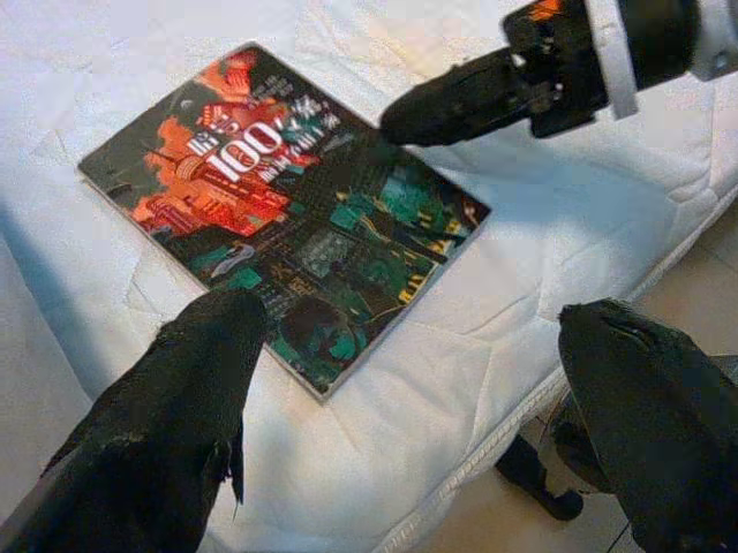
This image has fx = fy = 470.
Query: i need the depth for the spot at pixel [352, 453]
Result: 9.1 in
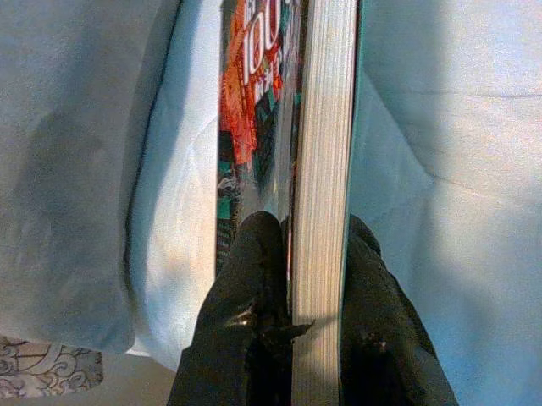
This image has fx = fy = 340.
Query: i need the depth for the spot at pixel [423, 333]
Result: 2.4 in
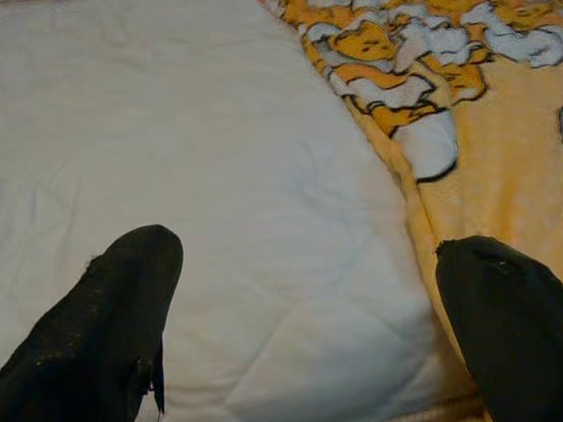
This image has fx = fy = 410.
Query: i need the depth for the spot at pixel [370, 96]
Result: 20.2 in
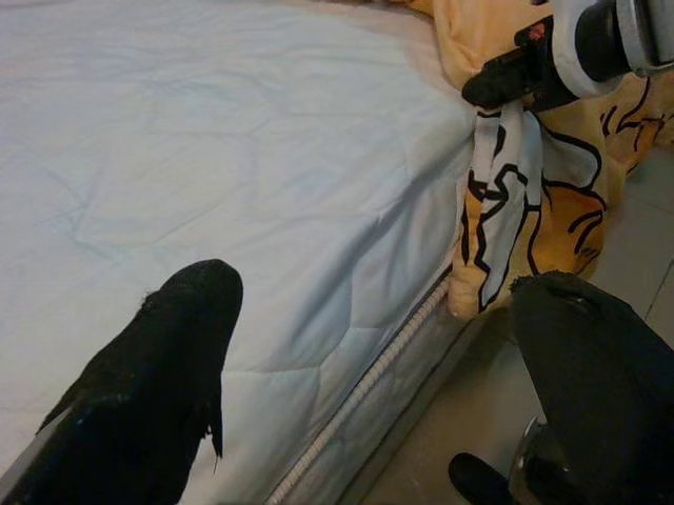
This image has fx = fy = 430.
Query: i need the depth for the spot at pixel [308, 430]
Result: 11.1 in
